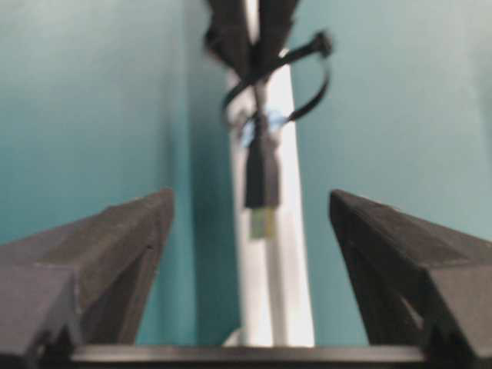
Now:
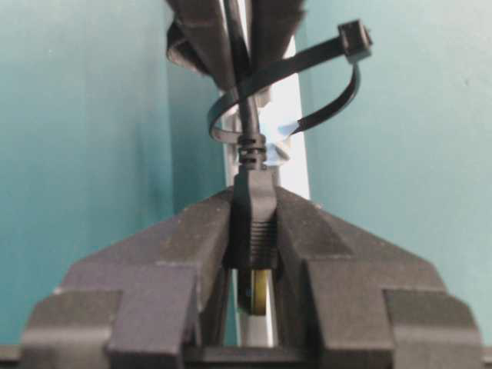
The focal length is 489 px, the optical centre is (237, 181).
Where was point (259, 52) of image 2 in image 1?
[260, 55]
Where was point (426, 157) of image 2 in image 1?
[391, 150]
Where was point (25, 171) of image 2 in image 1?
[74, 156]
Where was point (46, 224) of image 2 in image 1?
[89, 197]
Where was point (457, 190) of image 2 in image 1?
[416, 176]
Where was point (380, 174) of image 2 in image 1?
[354, 163]
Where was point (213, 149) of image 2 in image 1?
[222, 141]
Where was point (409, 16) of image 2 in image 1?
[378, 41]
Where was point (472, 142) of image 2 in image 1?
[428, 139]
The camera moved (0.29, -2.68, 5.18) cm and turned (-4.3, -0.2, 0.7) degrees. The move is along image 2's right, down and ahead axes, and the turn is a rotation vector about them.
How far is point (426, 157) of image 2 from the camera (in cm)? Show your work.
Same point in image 1: (391, 150)
Lens distortion: small
Without the rotation = (391, 150) rotated by (4.3, 0.2, -0.7) degrees = (393, 111)
Shift in y = 111 - 157 = -46 px
Pixels from centre = 111 - 181 = -70 px
Depth = (focal length × move down - pixels from centre × move ahead) / shift = (489 × (-2.68) - (-70) × 5.18) / (-46) = (-1310.52 - (-362.6)) / (-46) = -947.92 / (-46) = 20.6 cm
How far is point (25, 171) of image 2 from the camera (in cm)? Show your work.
Same point in image 1: (74, 156)
Lens distortion: small
Without the rotation = (74, 156) rotated by (4.3, 0.2, -0.7) degrees = (74, 121)
Shift in y = 121 - 171 = -50 px
Pixels from centre = 121 - 181 = -60 px
Depth = (focal length × move down - pixels from centre × move ahead) / shift = (489 × (-2.68) - (-60) × 5.18) / (-50) = (-1310.52 - (-310.8)) / (-50) = -999.72 / (-50) = 20.0 cm
